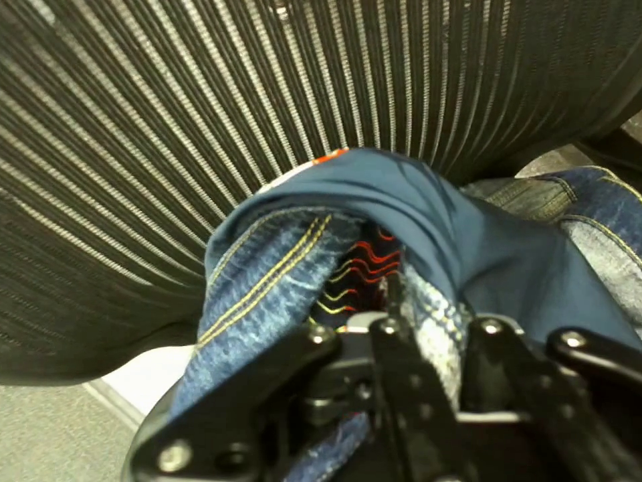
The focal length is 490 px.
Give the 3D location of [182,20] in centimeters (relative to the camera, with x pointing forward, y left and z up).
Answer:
(16.9, 4.8, 7.6)

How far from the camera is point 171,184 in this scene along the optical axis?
0.22 metres

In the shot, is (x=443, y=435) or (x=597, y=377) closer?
(x=443, y=435)

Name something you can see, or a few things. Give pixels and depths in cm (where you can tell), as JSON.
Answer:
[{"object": "black mesh backrest", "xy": [268, 86]}, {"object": "jeans", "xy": [268, 288], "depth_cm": 17.6}]

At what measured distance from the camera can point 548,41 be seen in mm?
240

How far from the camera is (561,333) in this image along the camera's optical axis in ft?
0.39

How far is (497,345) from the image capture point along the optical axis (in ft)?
0.38

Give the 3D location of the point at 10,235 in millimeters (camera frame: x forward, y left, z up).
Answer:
(204, 128, 2)

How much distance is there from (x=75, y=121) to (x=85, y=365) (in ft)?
0.58

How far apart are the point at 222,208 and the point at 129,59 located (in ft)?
0.30

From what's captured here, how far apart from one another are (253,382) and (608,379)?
0.08 m

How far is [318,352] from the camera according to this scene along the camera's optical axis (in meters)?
0.11

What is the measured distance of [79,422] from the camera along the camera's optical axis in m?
0.92

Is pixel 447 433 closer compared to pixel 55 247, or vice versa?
pixel 447 433

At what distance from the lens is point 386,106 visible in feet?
0.81

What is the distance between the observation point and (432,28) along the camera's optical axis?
0.704ft

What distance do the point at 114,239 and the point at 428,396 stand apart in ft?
0.61

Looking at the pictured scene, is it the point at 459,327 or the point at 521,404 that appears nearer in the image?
the point at 521,404
